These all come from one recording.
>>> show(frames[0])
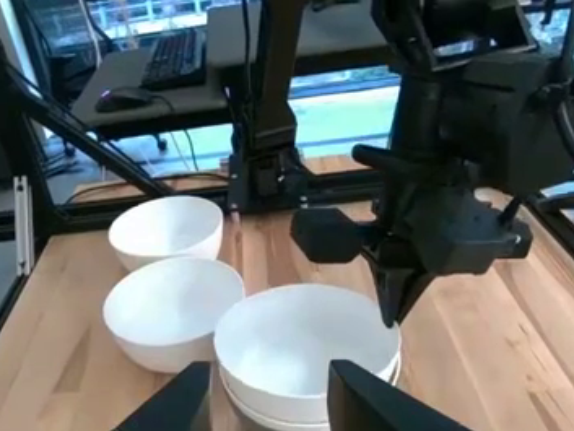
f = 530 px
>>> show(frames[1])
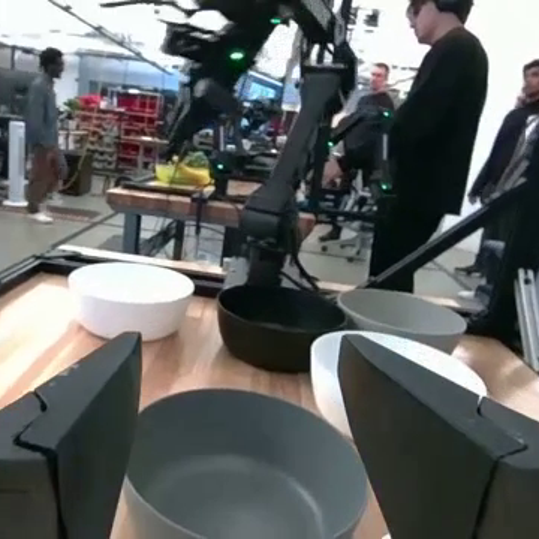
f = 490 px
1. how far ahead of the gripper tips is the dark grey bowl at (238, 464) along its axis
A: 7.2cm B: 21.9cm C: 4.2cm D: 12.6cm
B: 21.9cm
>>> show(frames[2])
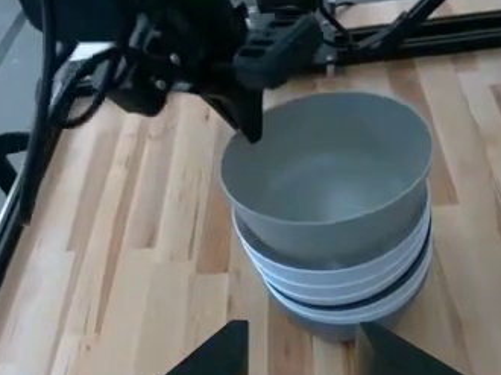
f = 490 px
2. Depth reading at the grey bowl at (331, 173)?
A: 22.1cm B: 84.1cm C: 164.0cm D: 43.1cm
D: 43.1cm
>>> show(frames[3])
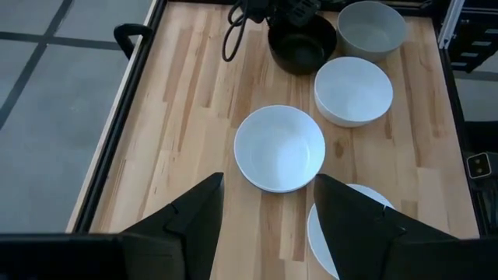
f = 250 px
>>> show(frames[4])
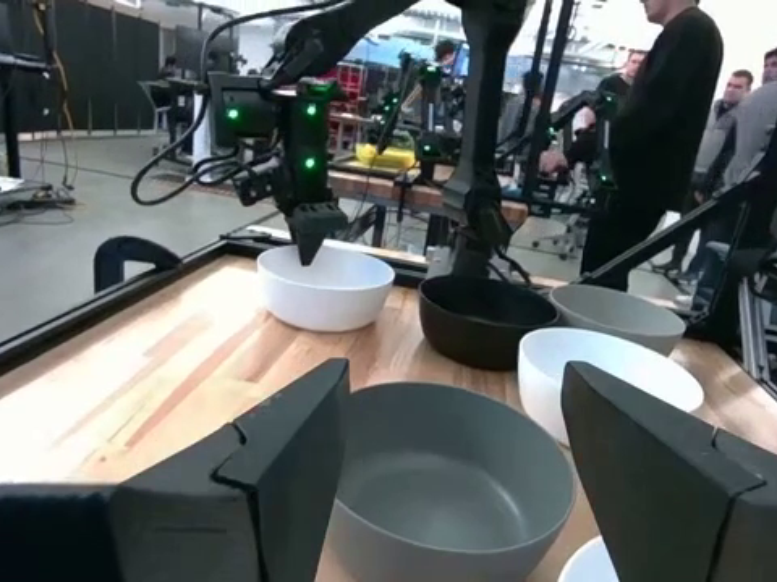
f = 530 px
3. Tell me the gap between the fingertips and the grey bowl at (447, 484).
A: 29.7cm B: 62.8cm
A: 29.7cm
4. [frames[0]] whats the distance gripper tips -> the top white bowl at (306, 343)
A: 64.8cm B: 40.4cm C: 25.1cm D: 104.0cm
B: 40.4cm
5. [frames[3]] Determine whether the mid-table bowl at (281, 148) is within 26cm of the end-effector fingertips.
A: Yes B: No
B: No
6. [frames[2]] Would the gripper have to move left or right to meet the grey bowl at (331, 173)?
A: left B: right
B: right
